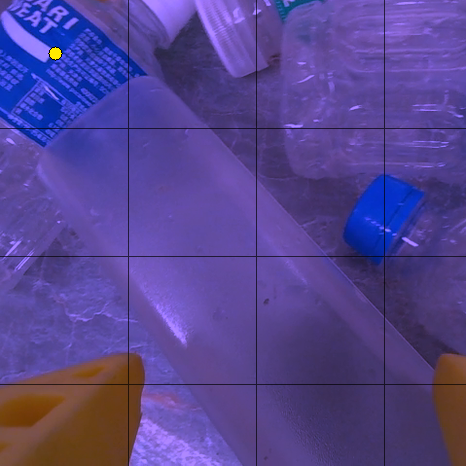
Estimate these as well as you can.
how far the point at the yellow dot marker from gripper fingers 14.0 centimeters
